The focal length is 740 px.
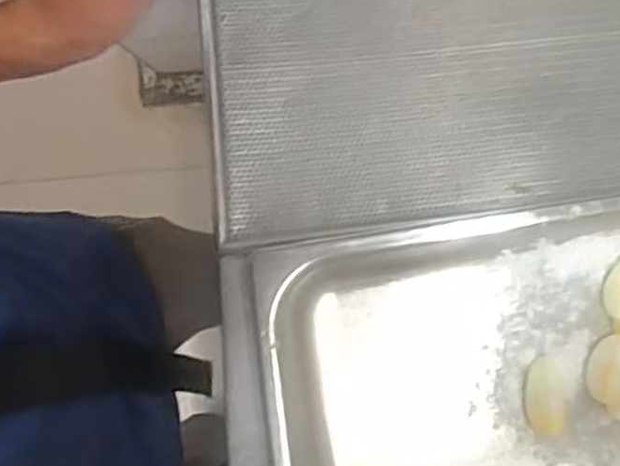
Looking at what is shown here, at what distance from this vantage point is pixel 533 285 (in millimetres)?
600

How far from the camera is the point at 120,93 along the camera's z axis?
1582mm

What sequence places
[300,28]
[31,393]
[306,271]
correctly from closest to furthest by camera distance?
[31,393], [306,271], [300,28]

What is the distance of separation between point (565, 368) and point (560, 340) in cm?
2.2

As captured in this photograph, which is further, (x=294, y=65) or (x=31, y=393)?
(x=294, y=65)

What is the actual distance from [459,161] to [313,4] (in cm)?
18.9

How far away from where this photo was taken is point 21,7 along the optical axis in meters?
0.414

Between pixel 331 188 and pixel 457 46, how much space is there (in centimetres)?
16.3

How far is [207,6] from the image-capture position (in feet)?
2.087

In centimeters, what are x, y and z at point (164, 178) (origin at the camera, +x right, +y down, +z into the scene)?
(-29.6, -11.9, 160.5)

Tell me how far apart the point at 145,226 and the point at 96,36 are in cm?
36.2

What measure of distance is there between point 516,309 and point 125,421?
29.8 centimetres

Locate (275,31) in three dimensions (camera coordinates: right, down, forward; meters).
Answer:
(-0.029, -0.174, 0.637)

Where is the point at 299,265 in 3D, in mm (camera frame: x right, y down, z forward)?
(-6, 21, 550)

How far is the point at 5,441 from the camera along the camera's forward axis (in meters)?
0.442

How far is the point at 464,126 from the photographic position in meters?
0.607

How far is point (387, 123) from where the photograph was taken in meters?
0.622

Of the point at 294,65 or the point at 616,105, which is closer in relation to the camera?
the point at 616,105

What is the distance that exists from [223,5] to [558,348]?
1.302ft

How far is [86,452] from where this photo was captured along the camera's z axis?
49.4cm

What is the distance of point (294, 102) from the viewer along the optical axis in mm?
636

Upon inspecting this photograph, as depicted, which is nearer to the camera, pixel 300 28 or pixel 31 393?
pixel 31 393

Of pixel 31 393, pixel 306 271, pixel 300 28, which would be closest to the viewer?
pixel 31 393
